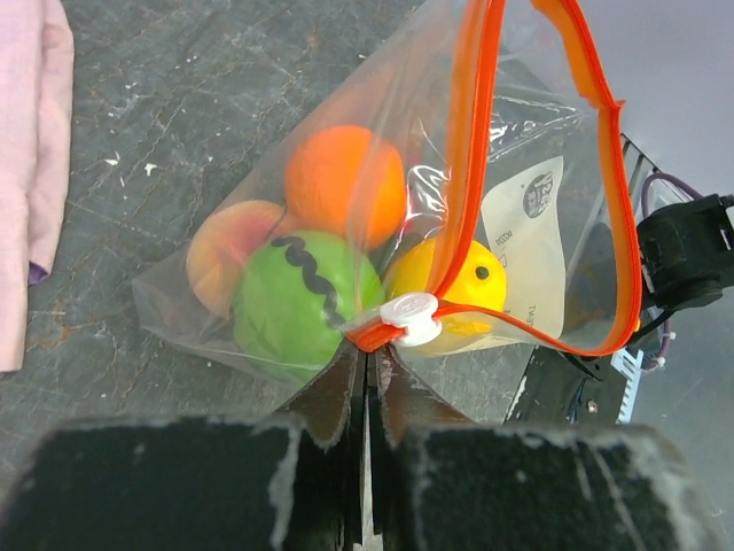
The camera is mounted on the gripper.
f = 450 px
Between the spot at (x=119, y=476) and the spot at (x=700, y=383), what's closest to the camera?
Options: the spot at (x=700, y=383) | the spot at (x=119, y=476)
the spot at (x=119, y=476)
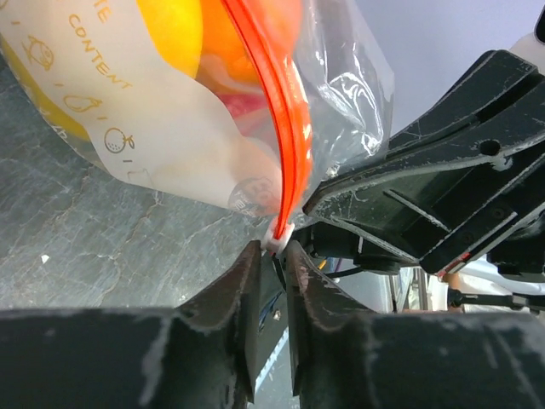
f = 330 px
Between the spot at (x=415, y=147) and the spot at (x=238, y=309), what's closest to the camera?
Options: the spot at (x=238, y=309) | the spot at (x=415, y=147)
the spot at (x=238, y=309)
